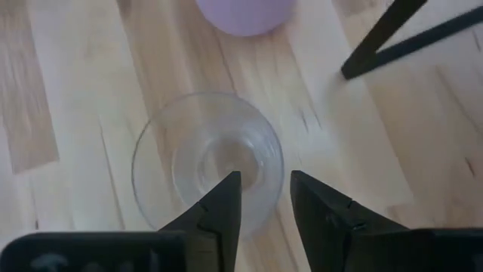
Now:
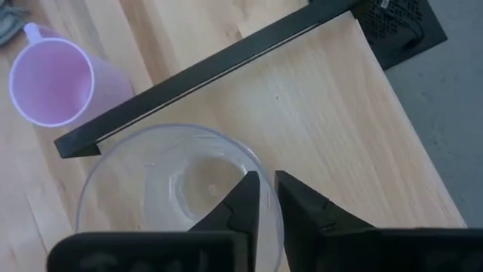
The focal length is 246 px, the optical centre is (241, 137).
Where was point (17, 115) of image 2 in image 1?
[105, 22]
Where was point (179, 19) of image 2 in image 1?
out of view
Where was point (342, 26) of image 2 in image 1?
out of view
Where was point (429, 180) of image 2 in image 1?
out of view
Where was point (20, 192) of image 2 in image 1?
[95, 135]
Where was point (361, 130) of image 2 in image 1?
out of view
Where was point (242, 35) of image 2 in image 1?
out of view
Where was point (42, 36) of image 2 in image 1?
out of view
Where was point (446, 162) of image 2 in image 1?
out of view
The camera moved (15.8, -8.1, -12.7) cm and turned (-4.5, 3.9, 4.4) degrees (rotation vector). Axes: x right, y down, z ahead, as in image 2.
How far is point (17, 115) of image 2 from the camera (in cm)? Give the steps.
Same point in image 1: (105, 22)
Lens distortion: small
With the camera's turn undone = (105, 22) rotated by (4.5, -3.9, -4.4) degrees = (66, 4)
Disparity in y = 4 − 115 = -111 px
Pixels from centre = 4 − 137 = -133 px
Depth = (focal length × move down − pixels from centre × move ahead) / disparity = (246 × (-8.1) − (-133) × (-12.7)) / (-111) = (-1992.6 − 1689.1) / (-111) = -3681.7 / (-111) = 33.2 cm
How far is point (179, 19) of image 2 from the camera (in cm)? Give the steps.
Same point in image 1: out of view, so can't triangulate
Depth by eye ≈ 32.1 cm
